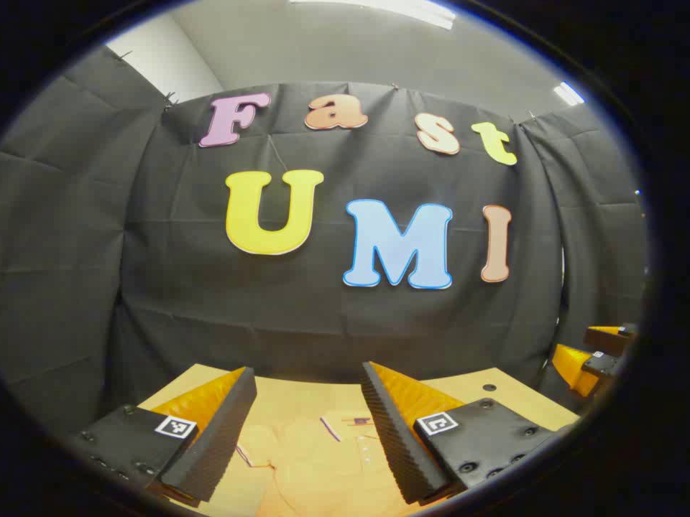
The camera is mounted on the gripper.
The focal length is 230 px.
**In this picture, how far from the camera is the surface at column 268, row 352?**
approx. 720 mm

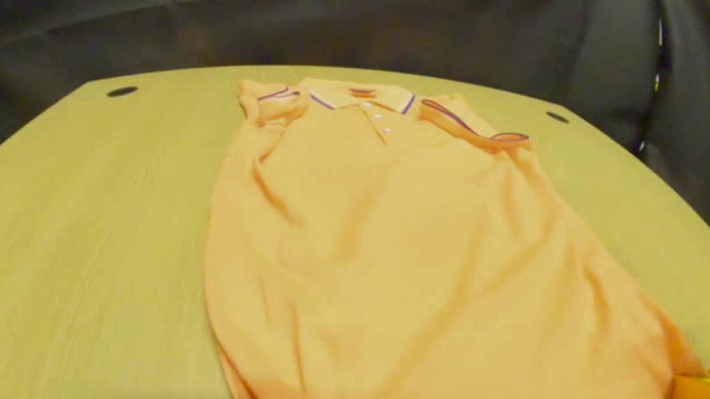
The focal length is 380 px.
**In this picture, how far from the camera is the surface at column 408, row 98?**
approx. 564 mm

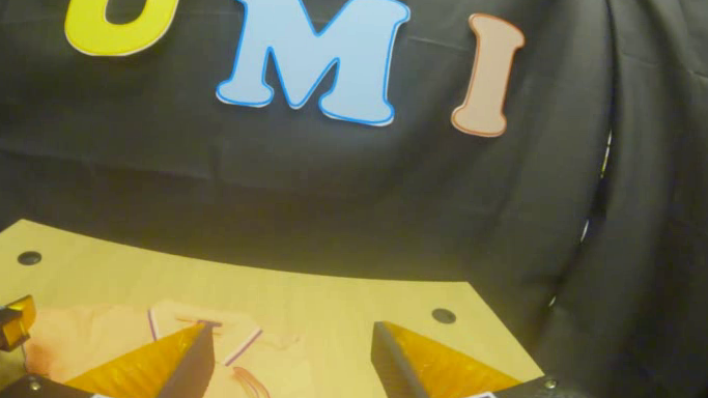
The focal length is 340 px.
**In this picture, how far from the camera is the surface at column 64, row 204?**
approx. 552 mm

